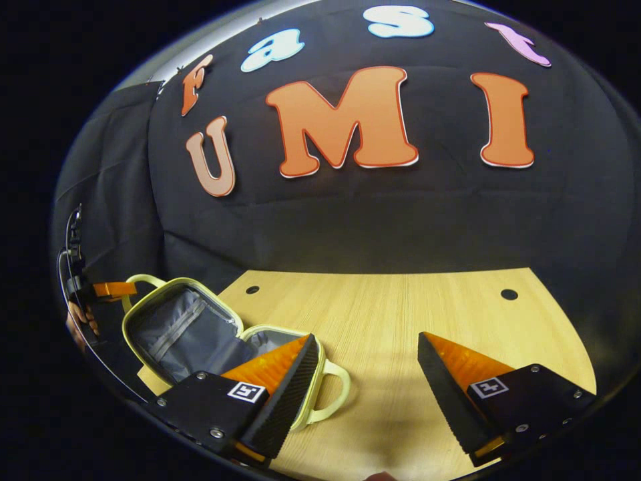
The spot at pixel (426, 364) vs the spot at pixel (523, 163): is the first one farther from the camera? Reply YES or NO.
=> NO
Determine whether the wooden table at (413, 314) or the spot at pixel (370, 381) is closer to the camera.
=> the spot at pixel (370, 381)
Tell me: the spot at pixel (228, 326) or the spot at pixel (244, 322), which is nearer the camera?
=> the spot at pixel (228, 326)
